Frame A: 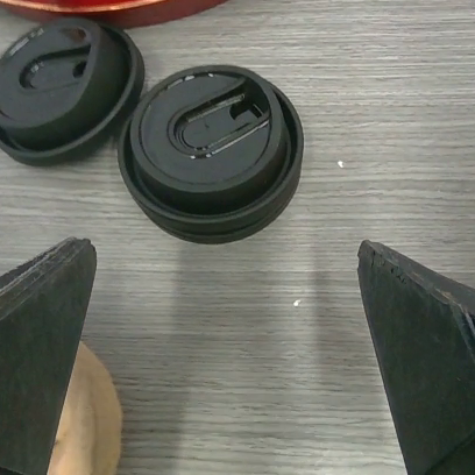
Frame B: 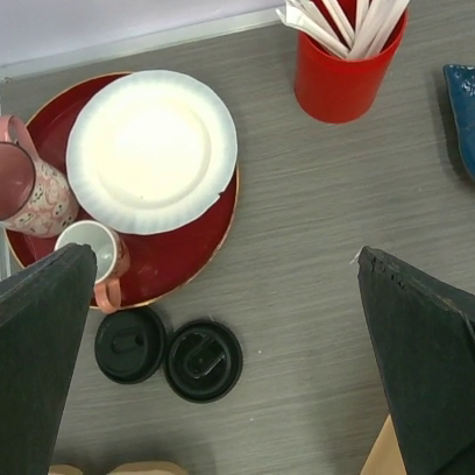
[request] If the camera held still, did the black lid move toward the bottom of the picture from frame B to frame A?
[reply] no
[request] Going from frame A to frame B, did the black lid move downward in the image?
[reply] yes
